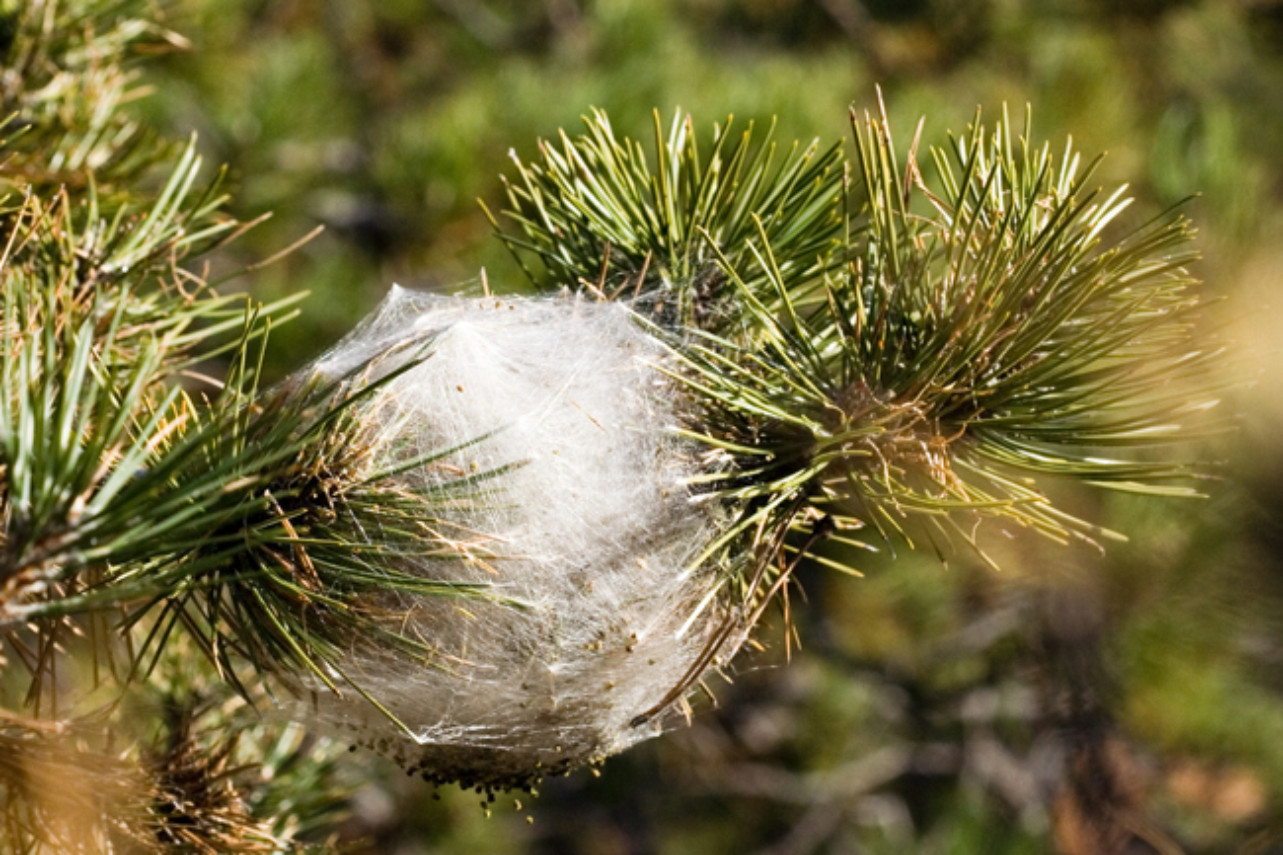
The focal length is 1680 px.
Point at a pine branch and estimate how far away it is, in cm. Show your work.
Location: (960, 354)
Opposite edges: (695, 433), (1189, 279)
Apparent size = √((1189 - 695)² + (433 - 279)²) = 517 px
True size ≈ 16.0 cm
Distance from the camera = focal length · true size / apparent size = 1680 · 16.0 / 517 = 52.0 cm
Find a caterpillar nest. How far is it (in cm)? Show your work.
Location: (535, 538)
Opposite edges: (528, 301), (539, 775)
Apparent size = √((539 - 528)² + (775 - 301)²) = 474 px
True size ≈ 15.0 cm
Distance from the camera = focal length · true size / apparent size = 1680 · 15.0 / 474 = 53.2 cm
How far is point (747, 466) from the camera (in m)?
0.535
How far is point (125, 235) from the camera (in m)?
0.594
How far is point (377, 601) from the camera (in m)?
0.513
